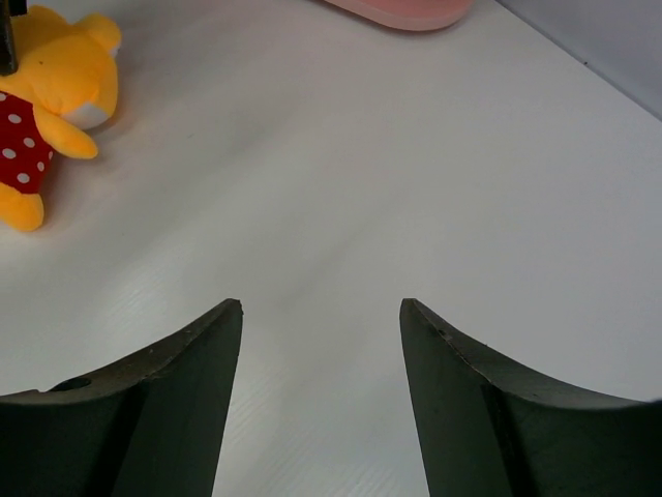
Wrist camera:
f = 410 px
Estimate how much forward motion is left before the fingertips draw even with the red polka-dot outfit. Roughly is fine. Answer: About 19 cm.
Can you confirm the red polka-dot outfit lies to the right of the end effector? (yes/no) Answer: No.
